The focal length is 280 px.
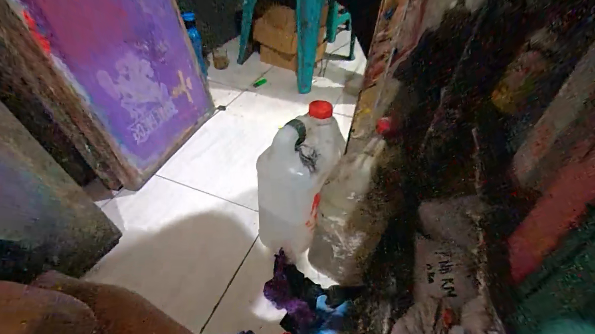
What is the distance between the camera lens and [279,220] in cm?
58.4

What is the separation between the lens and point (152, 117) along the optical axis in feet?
2.605

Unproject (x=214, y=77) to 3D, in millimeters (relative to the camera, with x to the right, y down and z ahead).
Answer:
(-365, -396, 1254)

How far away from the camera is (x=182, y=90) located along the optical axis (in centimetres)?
89.6

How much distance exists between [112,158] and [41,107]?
169 millimetres

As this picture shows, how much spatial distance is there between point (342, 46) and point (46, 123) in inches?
43.20

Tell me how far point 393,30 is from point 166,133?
25.84 inches

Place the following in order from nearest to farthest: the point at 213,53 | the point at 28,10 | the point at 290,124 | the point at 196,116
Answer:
the point at 290,124 → the point at 28,10 → the point at 196,116 → the point at 213,53

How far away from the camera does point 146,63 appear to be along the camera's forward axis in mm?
756

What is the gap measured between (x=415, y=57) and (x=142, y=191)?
758mm

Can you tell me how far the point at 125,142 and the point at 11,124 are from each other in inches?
10.09

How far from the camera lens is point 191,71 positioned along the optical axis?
0.939 m

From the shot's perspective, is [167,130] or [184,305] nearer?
[184,305]

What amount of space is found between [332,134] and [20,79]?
0.630 metres

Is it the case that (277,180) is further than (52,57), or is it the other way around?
(52,57)

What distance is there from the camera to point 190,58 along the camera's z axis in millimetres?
949

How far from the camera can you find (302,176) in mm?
481

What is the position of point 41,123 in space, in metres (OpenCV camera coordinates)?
(-0.558, -0.095, 0.620)

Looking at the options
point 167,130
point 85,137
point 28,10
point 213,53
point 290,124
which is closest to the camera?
point 290,124

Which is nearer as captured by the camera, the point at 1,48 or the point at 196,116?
the point at 1,48

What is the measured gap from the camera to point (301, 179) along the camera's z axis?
488mm

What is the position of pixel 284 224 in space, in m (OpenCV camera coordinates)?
(-0.026, 0.118, 0.588)

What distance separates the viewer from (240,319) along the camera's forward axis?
549 mm
